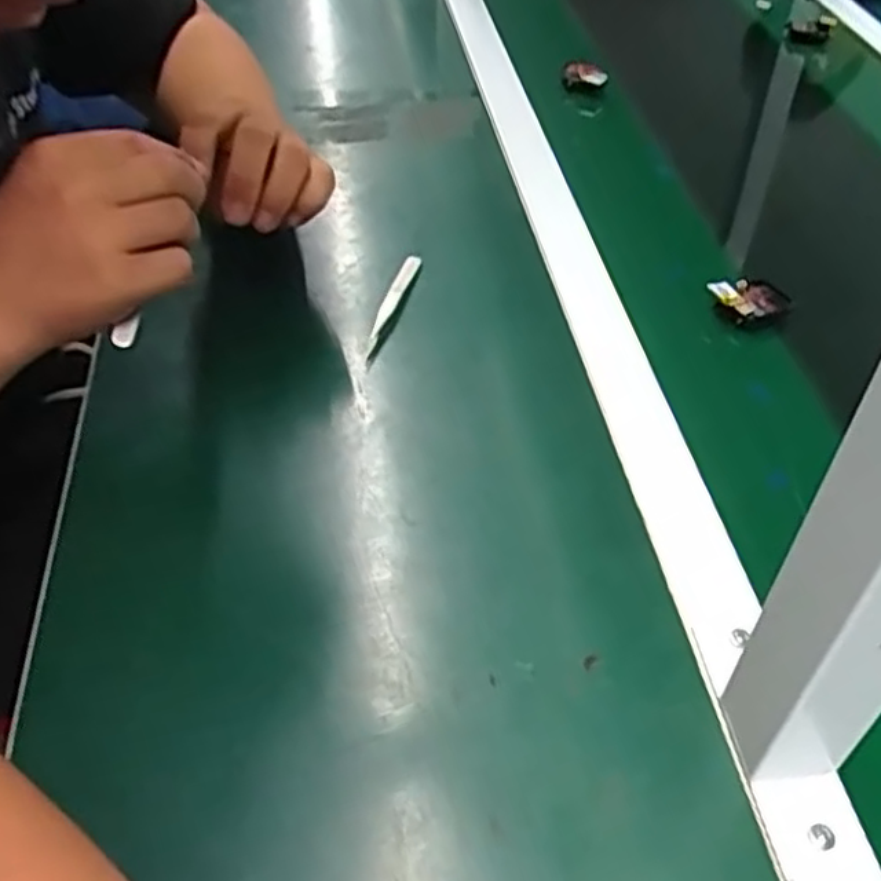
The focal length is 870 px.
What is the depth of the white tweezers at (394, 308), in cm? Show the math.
Opposite edges: (418, 255), (365, 358)
True size parallel to the image plane ≈ 7.6 cm
Apparent size = √((418 − 365)² + (358 − 255)²) = 116 px
Distance = focal length × true size ÷ apparent size = 870 × 7.6 ÷ 116 = 57.0 cm
